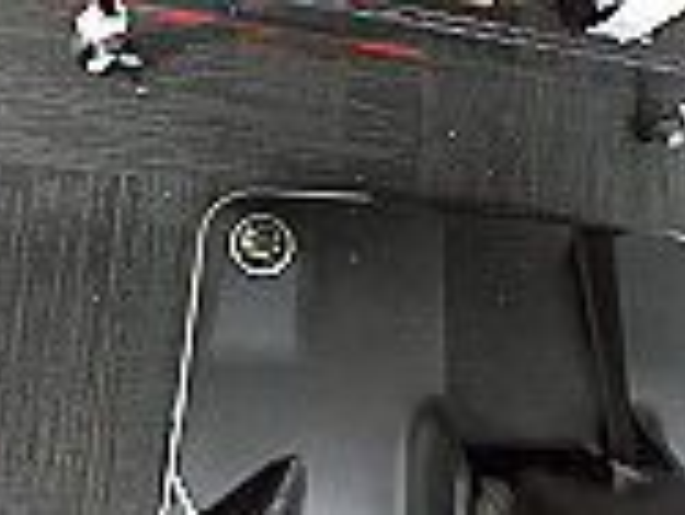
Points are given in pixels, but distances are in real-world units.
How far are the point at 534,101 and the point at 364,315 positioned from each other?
0.568m

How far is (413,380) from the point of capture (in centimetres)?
43.4

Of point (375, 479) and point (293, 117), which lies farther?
point (293, 117)

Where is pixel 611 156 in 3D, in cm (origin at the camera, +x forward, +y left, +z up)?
(82.4, -46.1, 17.4)

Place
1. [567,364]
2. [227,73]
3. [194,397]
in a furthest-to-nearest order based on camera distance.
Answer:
[227,73]
[567,364]
[194,397]

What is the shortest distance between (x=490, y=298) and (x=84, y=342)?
0.516 meters

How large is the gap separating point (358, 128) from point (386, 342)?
413 mm

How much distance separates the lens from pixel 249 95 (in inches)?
28.54

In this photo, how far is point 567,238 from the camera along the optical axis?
21.53 inches

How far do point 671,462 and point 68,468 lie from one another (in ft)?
2.248

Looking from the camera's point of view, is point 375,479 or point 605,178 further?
point 605,178

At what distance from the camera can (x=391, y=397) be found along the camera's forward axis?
1.399 feet

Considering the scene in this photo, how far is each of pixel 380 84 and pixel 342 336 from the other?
0.476 metres

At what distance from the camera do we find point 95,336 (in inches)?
25.82

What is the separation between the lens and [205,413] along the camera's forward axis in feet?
1.316

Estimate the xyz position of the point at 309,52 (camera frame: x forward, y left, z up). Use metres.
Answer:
(0.749, 0.048, 0.309)

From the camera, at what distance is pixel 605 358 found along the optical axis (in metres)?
0.492

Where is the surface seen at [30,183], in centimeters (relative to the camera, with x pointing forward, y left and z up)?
(66.2, 40.7, 9.6)

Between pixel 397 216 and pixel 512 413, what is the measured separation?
0.222 metres

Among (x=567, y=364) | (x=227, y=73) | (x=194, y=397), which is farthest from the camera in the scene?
(x=227, y=73)

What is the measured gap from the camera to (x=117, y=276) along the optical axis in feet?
2.193

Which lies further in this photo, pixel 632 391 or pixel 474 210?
pixel 474 210

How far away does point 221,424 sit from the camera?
401 millimetres
